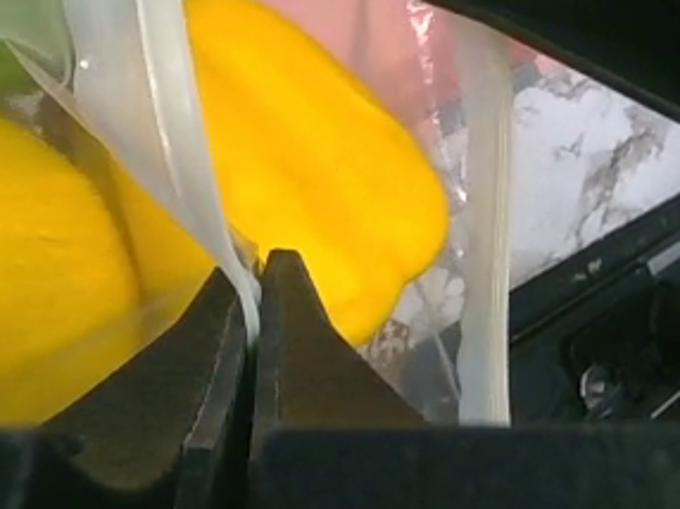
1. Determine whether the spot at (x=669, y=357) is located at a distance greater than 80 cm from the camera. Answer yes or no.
no
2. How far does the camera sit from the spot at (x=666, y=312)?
60.5 cm from the camera.
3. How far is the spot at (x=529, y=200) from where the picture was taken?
It's roughly 57.3 cm from the lens.
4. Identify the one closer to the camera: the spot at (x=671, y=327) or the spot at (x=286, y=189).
The spot at (x=286, y=189) is the nearer one.
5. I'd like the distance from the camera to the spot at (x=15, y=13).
17.5 cm, roughly.
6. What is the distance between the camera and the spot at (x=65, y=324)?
Somewhere near 17.1 cm.
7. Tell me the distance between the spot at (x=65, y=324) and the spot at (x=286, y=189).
5.1 cm or so.
